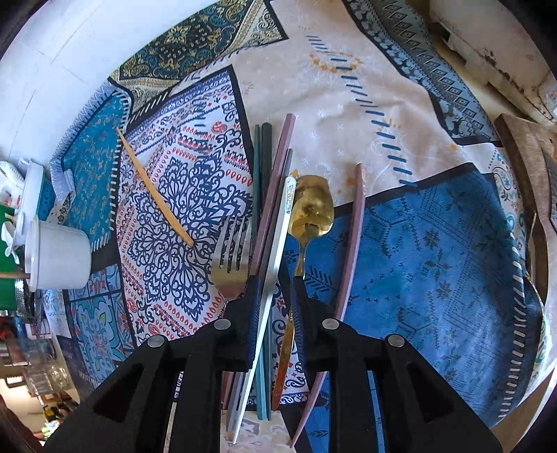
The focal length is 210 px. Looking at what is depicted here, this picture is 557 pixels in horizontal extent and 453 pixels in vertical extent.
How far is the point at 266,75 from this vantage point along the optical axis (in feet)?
0.565

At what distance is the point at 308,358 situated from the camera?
0.066 meters

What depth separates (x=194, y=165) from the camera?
17.4 centimetres

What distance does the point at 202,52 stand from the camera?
205mm

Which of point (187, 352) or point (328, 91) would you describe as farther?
point (328, 91)

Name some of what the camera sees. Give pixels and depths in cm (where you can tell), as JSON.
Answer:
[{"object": "white chopstick", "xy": [275, 251], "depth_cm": 12.8}, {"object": "white cup", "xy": [57, 256]}, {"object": "patterned cloth", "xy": [435, 244], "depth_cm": 11.5}]

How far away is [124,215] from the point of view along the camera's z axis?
19.1cm

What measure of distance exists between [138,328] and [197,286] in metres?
0.095

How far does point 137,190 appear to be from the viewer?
0.629 feet

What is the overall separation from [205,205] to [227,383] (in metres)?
0.140

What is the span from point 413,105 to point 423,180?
69mm

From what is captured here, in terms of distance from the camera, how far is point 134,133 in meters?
0.217

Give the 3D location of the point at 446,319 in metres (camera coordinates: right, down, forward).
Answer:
(0.123, 0.063, 0.104)

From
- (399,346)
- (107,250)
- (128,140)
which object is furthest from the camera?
(128,140)

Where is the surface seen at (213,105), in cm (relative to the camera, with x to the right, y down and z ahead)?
(-5.9, -12.5, 18.2)

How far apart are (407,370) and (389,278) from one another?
8.0 centimetres

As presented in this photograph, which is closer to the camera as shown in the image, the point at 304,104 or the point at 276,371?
the point at 276,371

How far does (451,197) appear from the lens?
11.4 centimetres
